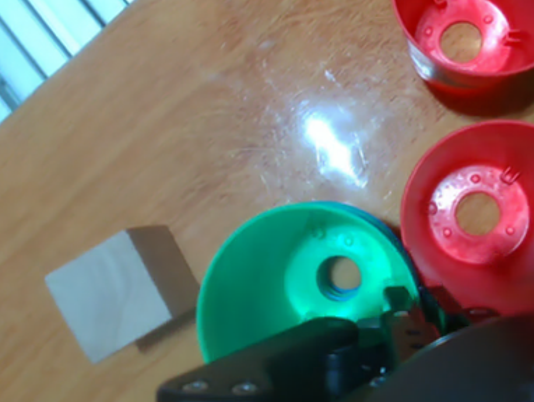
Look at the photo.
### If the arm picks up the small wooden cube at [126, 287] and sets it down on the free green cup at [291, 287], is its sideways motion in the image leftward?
no

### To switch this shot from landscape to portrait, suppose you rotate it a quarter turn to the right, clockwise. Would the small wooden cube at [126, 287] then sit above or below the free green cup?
above

